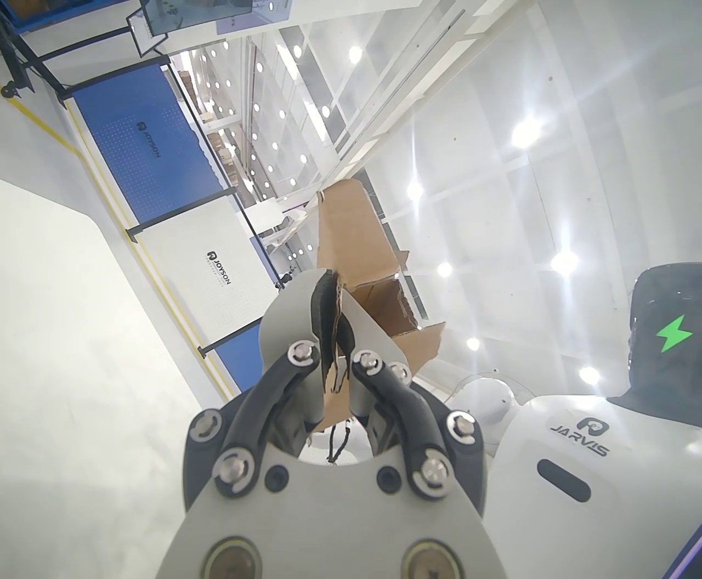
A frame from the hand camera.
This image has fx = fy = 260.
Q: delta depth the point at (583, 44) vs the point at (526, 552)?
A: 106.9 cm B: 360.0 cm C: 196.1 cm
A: C
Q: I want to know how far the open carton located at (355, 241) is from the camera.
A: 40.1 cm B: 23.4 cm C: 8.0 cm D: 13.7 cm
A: D
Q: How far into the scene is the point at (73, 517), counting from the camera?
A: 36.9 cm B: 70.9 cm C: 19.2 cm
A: C
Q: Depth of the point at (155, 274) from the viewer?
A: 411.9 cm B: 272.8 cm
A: B
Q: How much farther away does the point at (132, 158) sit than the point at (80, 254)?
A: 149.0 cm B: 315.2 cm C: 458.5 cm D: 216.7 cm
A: D
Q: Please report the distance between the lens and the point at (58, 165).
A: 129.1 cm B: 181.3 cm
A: B
